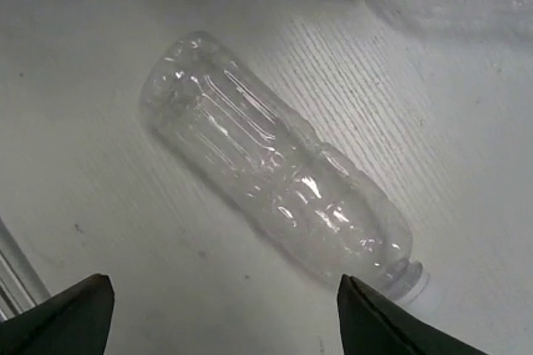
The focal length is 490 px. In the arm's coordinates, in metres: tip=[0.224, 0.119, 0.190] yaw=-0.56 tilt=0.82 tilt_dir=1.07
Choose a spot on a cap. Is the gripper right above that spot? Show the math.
Cap: pixel (421, 303)
Spot straight below the gripper: (254, 238)
Offset right in the image ≈ 0.111 m
Offset up in the image ≈ -0.042 m
Image right, in the arm's axes = (cos(yaw), sin(yaw)) = (cos(-0.56), sin(-0.56)) = (0.847, -0.531)
Image up, in the arm's axes = (-sin(yaw), cos(yaw)) = (0.531, 0.847)
Move = offset right * image right + offset up * image up = 0.111 * (0.847, -0.531) + (-0.042) * (0.531, 0.847) = (0.072, -0.095) m
Goal = tip + move = (0.224, 0.119) + (0.072, -0.095) = (0.296, 0.024) m
Length of the move = sqrt(0.072^2 + (-0.095)^2) = 0.119 m
Lined up (within 0.02 m)? 0.119 >= 0.02, so no
